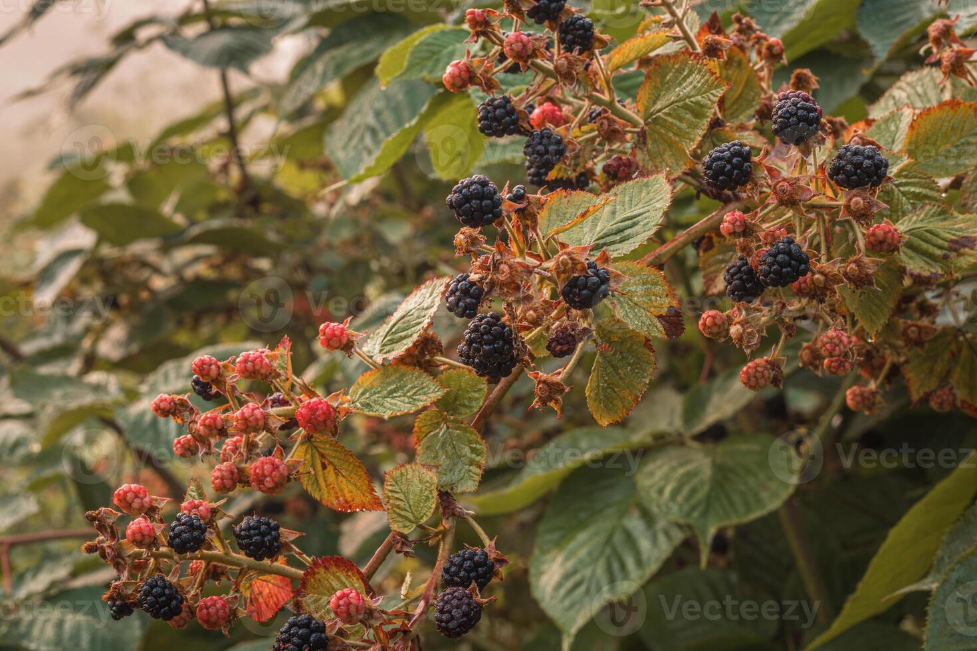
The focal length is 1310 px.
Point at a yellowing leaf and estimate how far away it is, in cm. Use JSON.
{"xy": [676, 108], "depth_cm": 41.9}
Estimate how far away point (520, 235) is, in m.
0.397
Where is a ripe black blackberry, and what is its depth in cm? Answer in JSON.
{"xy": [488, 347], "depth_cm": 38.2}
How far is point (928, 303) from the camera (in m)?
0.462
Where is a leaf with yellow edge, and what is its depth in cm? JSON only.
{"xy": [617, 372], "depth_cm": 39.8}
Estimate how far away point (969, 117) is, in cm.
42.9
